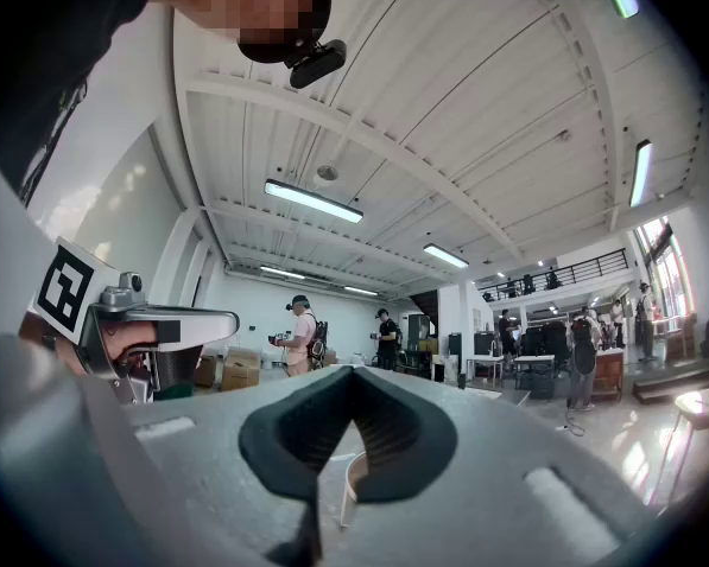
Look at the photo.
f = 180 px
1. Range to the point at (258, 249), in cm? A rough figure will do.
around 413 centimeters
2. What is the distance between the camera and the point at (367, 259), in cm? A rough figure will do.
around 428 centimeters
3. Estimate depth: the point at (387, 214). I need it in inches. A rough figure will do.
around 102 inches
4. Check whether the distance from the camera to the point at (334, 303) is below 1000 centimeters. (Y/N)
Y
